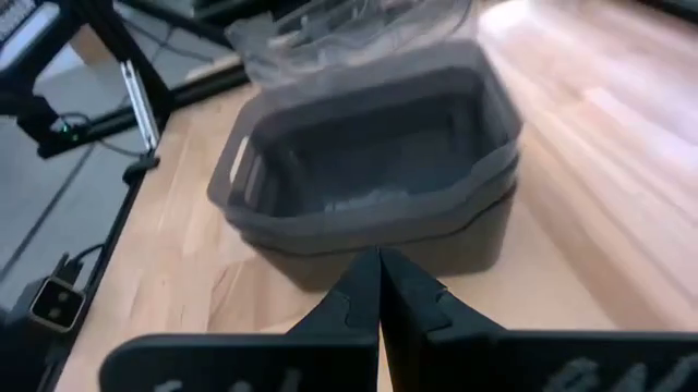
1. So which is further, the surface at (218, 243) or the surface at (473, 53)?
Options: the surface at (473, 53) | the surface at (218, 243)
the surface at (218, 243)
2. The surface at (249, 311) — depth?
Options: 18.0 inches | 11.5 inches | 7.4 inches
11.5 inches
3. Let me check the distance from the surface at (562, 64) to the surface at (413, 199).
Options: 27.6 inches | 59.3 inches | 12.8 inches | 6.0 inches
12.8 inches
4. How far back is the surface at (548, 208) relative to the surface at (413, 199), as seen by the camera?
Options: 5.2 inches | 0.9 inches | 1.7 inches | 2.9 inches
2.9 inches
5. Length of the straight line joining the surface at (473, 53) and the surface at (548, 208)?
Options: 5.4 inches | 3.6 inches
5.4 inches
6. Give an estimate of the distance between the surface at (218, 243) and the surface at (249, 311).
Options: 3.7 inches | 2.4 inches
3.7 inches
